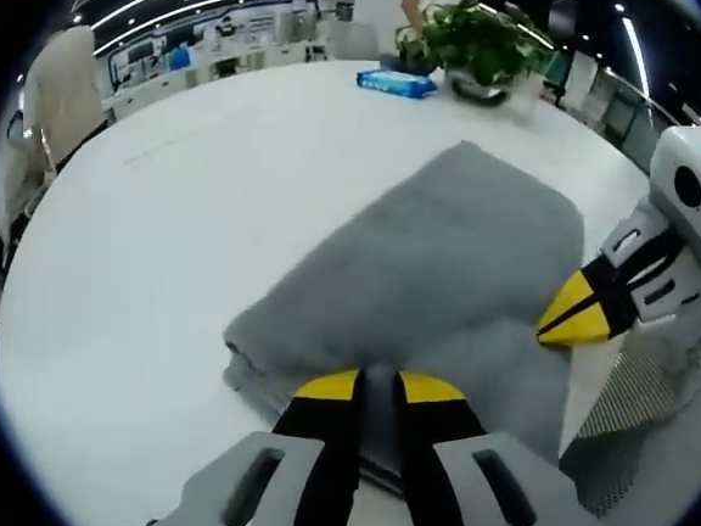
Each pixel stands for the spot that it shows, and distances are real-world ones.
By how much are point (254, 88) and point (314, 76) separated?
0.597 ft

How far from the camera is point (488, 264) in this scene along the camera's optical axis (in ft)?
0.540

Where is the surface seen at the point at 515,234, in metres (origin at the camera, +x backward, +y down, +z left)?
(-0.191, -0.026, -0.143)

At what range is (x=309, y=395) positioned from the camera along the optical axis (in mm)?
88

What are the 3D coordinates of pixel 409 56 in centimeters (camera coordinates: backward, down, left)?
(-48.3, -52.0, -13.3)

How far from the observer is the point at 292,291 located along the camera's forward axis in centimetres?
14.3

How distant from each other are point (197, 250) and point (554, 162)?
55.4cm

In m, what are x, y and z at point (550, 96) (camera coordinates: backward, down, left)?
(-1.241, -1.340, -1.524)

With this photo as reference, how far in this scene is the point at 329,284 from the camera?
14.6cm

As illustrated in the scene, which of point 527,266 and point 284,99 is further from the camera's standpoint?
point 284,99

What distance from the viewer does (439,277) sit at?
0.505ft

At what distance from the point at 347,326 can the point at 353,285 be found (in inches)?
1.00

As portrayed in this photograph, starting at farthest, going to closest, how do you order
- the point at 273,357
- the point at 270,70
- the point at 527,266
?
the point at 270,70 → the point at 527,266 → the point at 273,357

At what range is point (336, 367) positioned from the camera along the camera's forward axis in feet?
0.394

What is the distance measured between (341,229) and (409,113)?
332 mm

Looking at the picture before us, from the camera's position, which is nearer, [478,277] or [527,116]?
[478,277]

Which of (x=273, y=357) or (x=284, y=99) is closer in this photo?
(x=273, y=357)

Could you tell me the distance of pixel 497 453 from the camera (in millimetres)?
47

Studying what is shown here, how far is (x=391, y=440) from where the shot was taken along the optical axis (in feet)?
0.334

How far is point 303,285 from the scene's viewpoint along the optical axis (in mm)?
146

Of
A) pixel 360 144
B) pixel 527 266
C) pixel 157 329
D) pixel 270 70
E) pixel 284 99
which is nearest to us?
pixel 157 329

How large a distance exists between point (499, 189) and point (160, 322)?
1.078 feet

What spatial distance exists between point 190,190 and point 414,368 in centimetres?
27.0
